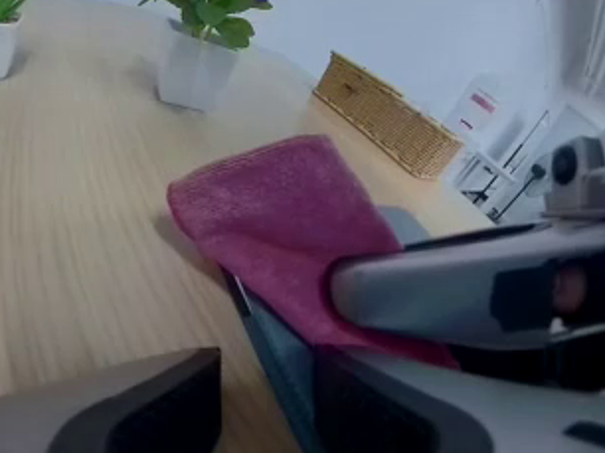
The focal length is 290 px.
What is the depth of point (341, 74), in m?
0.563
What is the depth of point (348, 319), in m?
0.108
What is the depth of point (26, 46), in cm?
24.6
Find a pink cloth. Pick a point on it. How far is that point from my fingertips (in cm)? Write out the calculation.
Where the fingertips would meet: at (281, 332), depth ≈ 11.0 cm
Pink cloth: at (279, 212), depth ≈ 11.9 cm
Forward = object depth − fingertip depth = 11.9 − 11.0 = 0.9 cm
Right of the fingertips ≈ 0.0 cm
Down from the fingertips ≈ -4.7 cm
Straight-line distance = √(forward² + right² + down²) = √(0.9² + 0.0² + (-4.7)²) = 4.8 cm
